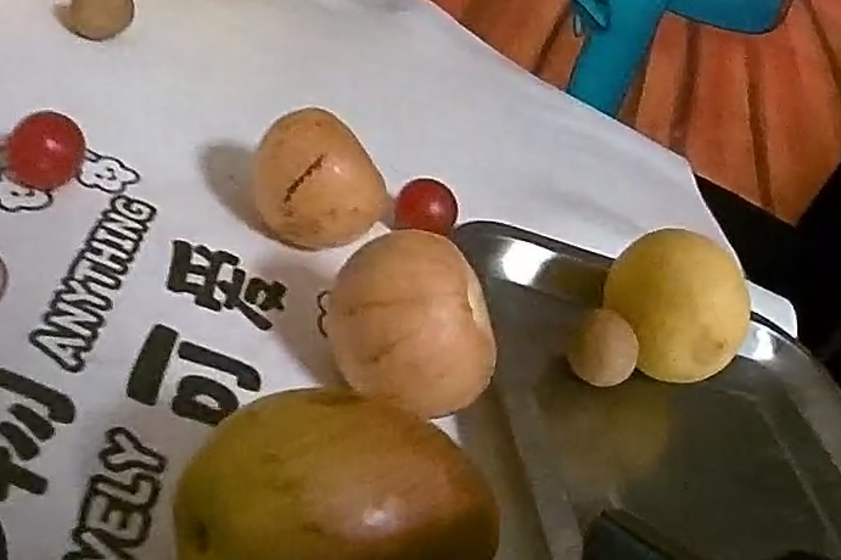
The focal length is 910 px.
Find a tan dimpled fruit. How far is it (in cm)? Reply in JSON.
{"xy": [415, 325], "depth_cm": 22.7}
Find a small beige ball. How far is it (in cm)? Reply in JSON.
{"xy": [606, 346], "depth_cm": 29.6}
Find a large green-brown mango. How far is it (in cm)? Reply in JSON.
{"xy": [336, 520], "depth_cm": 15.0}
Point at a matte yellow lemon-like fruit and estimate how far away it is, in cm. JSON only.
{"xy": [677, 307], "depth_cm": 29.5}
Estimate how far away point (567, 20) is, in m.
0.858
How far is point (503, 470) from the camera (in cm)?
24.8
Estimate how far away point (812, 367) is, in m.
0.368
